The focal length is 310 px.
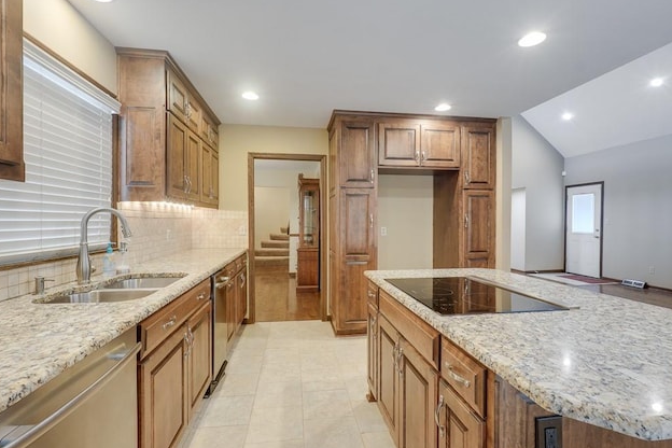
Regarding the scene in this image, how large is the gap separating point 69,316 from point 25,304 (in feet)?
1.14

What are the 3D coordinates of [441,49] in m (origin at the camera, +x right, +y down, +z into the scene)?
(0.74, -1.23, 2.15)

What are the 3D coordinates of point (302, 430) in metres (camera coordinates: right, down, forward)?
(-0.21, 1.27, 1.89)

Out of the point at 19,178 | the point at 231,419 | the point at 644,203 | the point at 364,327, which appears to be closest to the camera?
the point at 19,178

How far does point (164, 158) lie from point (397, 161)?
2.27 m

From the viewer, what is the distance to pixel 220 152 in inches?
147

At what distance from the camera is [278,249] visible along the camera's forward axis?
354 inches

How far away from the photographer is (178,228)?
3.24 metres

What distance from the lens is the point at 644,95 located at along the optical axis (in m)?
5.07

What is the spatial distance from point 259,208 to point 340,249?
274 inches

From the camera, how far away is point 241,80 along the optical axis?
2.62 m

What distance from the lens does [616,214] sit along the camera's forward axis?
6258mm

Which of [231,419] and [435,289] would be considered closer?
[435,289]

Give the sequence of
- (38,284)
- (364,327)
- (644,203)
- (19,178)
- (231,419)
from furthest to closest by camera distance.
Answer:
(644,203), (364,327), (231,419), (38,284), (19,178)

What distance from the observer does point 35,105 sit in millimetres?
1563

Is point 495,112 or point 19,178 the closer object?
point 19,178

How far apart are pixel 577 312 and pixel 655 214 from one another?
21.9ft

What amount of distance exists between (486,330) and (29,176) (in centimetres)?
216

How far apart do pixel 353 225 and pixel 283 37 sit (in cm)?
190

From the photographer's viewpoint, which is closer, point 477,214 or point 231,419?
point 231,419

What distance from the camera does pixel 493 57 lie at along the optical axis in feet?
7.40

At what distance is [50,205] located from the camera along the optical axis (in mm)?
1668

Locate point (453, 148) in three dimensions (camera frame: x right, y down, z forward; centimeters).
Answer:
(135, -87, 351)
